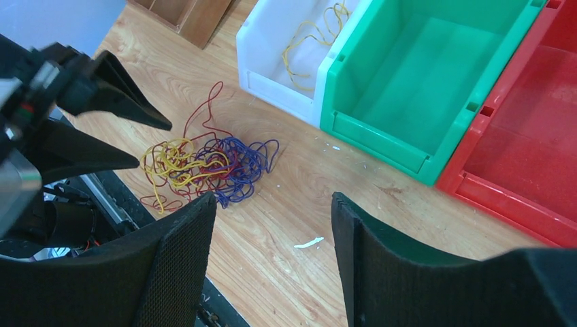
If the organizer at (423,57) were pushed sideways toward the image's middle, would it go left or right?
Left

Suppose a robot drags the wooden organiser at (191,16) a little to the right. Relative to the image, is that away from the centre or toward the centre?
Toward the centre

